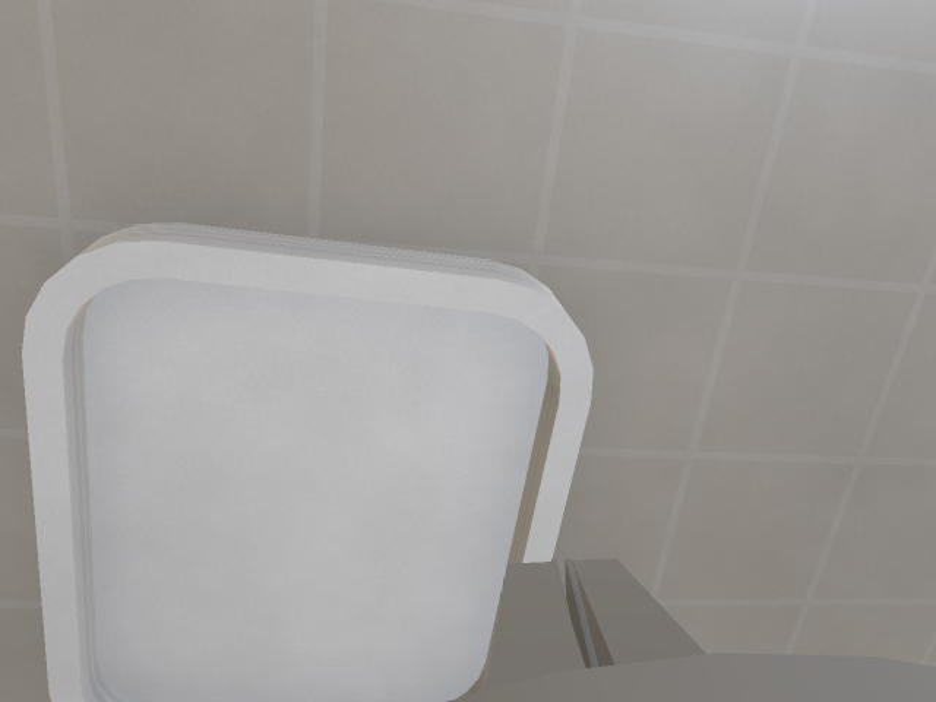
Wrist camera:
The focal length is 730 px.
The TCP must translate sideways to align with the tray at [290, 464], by 5.2cm to the left.
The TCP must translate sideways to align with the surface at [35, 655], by 11.8cm to the left.
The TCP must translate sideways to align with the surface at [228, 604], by 7.0cm to the left.
